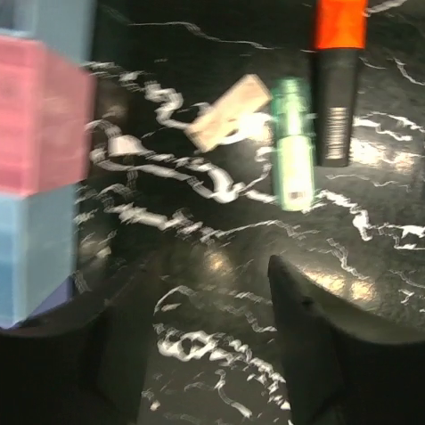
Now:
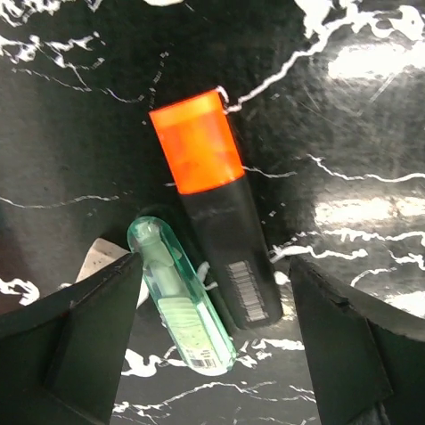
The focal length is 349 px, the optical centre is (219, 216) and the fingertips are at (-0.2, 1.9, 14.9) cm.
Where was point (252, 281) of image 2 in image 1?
[344, 125]
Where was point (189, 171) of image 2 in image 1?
[336, 33]
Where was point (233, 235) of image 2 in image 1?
[344, 85]
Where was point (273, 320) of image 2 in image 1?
[344, 163]
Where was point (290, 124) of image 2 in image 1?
[392, 36]
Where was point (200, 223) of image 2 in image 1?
[326, 70]
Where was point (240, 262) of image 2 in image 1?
[341, 107]
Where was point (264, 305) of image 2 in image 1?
[343, 147]
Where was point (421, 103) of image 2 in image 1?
out of view
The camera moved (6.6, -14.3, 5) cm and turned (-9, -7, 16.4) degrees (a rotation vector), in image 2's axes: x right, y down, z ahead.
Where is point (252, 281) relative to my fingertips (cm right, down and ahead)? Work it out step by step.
Same point in image 1: (344, 125)
Lens distortion: small
Without the rotation = (344, 125) rotated by (9, 7, -16.4) degrees = (361, 15)
Parallax in y = 15 - 281 = -266 px
Pixels from centre = 15 - 216 = -201 px
Depth = (focal length * move down - pixels from centre * move ahead) / parallax = (349 * (-14.3) - (-201) * 5) / (-266) = (-4990.7 - (-1005)) / (-266) = -3985.7 / (-266) = 15.0 cm
Right of the camera = (x - centre x) * depth / focal length = (252 - 219) * 15.0 / 349 = 1.4 cm
Down from the camera = (y - centre y) * depth / focal length = (281 - 216) * 15.0 / 349 = 2.8 cm
From the fingertips = (right, down, depth) - fingertips = (1.4, 2.8, 15.0) - (-0.2, 1.9, 14.9) = (1.6, 0.9, 0.1) cm
Would the fingertips close on that exact spot? yes
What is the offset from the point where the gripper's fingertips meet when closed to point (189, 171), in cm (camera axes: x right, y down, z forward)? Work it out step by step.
Same point in image 1: (336, 33)
Lens distortion: small
Without the rotation = (336, 33) rotated by (9, 7, -16.4) degrees = (326, -91)
Parallax in y = -91 - 171 = -262 px
Pixels from centre = -91 - 216 = -307 px
Depth = (focal length * move down - pixels from centre * move ahead) / parallax = (349 * (-14.3) - (-307) * 5) / (-262) = (-4990.7 - (-1535)) / (-262) = -3455.7 / (-262) = 13.2 cm
Right of the camera = (x - centre x) * depth / focal length = (189 - 219) * 13.2 / 349 = -1.1 cm
Down from the camera = (y - centre y) * depth / focal length = (171 - 216) * 13.2 / 349 = -1.7 cm
From the fingertips = (right, down, depth) - fingertips = (-1.1, -1.7, 13.2) - (-0.2, 1.9, 14.9) = (-0.9, -3.6, -1.7) cm
Would the fingertips close on that exact spot? no
